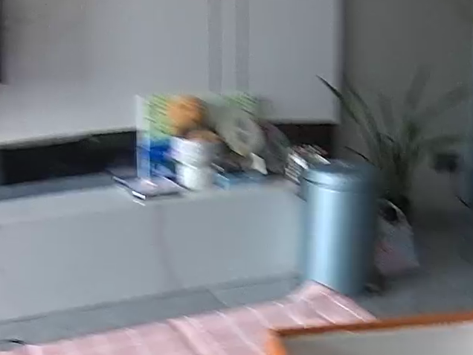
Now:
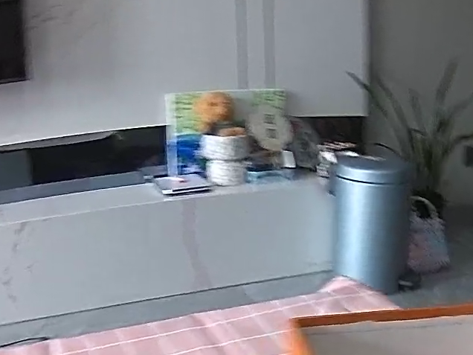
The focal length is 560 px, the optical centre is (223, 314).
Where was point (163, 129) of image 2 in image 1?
[135, 132]
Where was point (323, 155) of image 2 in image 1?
[293, 160]
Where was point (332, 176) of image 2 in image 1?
[302, 180]
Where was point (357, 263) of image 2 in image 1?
[325, 267]
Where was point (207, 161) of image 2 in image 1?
[178, 165]
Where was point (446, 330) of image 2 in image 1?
[419, 340]
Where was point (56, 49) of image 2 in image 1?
[30, 51]
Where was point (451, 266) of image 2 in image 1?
[419, 270]
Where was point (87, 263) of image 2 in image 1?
[58, 265]
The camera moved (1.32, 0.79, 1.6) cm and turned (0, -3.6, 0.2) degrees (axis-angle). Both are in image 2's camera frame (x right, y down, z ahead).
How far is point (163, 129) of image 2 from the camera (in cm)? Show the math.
Same point in image 1: (135, 132)
Lens distortion: too large to triangulate
Depth ≈ 174.4 cm
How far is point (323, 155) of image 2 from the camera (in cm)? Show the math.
Same point in image 1: (293, 160)
Lens distortion: too large to triangulate
Depth ≈ 184.6 cm
